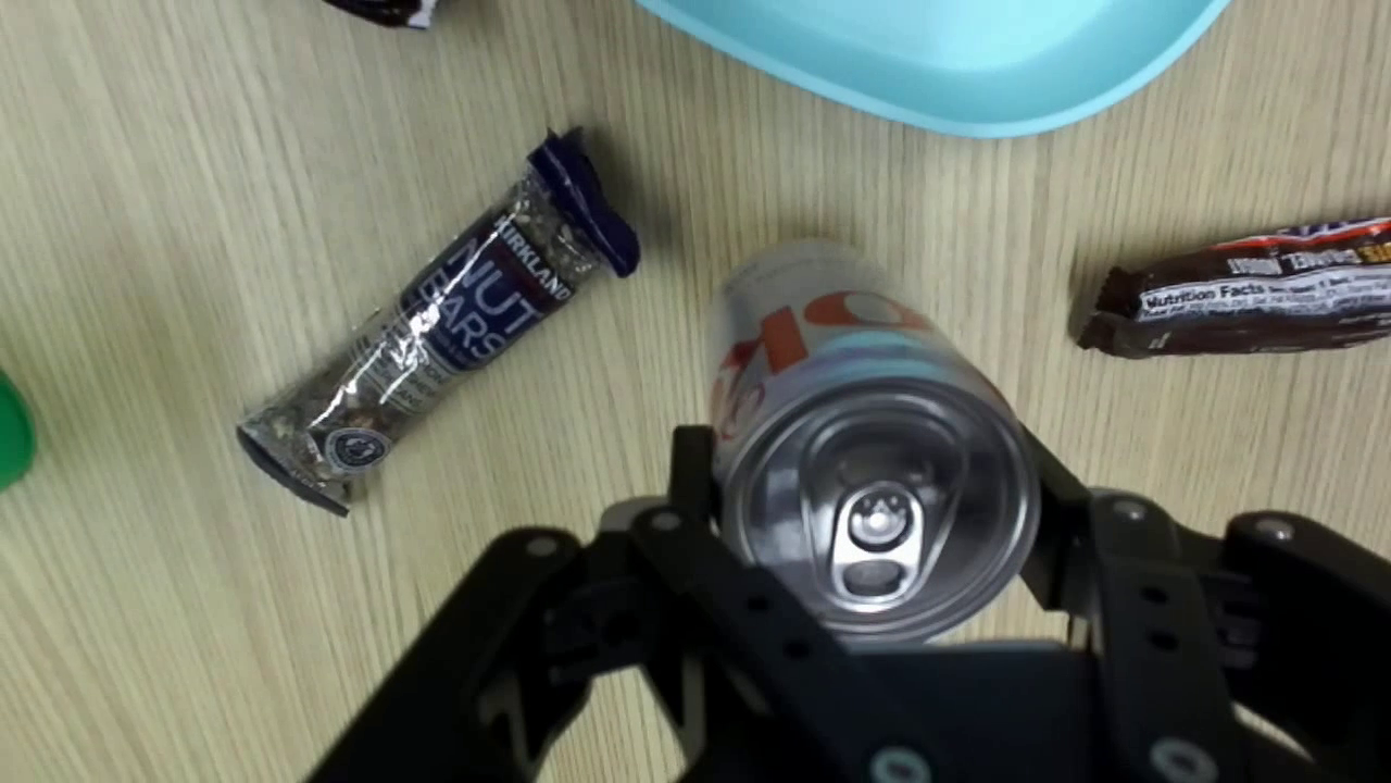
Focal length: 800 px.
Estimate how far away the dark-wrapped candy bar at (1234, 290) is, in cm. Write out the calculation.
Real size ≈ 3.4 cm
Endpoints: (1230, 240), (1241, 354)
Apparent size = sqrt((1241 - 1230)^2 + (354 - 240)^2) = 115 px
Distance from the camera = focal length * real size / apparent size = 800 * 3.4 / 115 = 23.7 cm
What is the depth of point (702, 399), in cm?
26.6
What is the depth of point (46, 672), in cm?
31.9
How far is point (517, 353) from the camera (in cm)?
26.2
